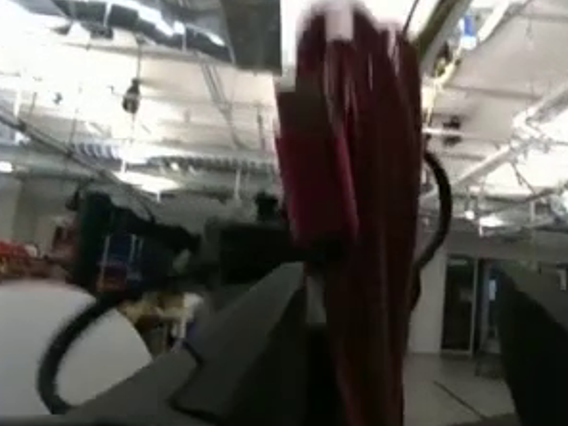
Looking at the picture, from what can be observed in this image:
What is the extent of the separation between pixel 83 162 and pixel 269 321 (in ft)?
18.339

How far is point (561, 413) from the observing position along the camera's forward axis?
7.8 cm

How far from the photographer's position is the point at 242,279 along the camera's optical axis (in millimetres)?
253

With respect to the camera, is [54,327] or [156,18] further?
[156,18]

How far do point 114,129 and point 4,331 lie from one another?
5.099 m

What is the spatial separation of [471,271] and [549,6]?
99.95 inches

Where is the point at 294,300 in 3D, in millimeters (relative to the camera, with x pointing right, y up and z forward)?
(2, -12, 91)

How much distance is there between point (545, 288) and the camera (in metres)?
0.090

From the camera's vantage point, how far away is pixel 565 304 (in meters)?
0.084

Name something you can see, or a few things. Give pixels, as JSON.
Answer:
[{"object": "bundled cable", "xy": [361, 332]}]

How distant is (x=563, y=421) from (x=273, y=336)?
39 mm

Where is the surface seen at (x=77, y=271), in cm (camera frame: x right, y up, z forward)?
(-34.5, -9.8, 109.7)

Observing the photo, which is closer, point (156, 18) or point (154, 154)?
point (156, 18)

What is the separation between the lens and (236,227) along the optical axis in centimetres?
27.3

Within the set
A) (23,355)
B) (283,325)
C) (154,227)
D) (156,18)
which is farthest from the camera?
(156,18)

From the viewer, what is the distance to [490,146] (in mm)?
5180

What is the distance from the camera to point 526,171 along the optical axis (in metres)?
5.205

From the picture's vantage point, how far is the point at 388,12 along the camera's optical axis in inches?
136.57
